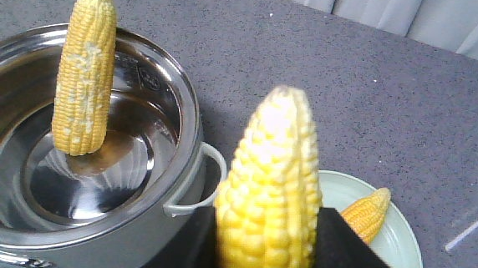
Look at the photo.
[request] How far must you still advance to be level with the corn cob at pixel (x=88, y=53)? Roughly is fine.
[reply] 29 cm from the fingertips.
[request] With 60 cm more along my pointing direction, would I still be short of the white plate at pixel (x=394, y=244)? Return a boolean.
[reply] false
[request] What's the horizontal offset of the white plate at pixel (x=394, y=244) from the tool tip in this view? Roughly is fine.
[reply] That's 14 cm to the right.
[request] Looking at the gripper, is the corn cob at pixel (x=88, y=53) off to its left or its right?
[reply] I'd say left.
